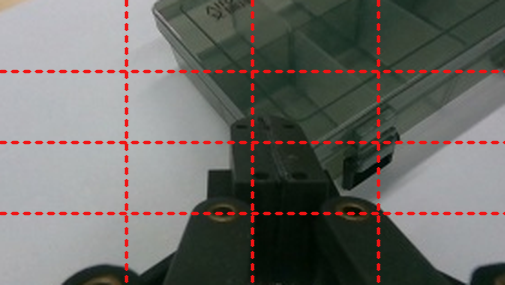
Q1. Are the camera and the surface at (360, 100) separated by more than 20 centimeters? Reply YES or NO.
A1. NO

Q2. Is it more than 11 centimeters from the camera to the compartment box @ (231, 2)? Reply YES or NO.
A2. YES

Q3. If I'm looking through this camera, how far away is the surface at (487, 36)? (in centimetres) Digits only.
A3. 17.7

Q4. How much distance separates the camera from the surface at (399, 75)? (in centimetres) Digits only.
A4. 17.3

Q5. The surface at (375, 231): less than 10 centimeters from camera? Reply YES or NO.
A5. YES

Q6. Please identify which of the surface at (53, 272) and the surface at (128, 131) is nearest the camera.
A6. surface at (53, 272)

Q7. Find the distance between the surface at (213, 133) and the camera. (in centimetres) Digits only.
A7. 22.0

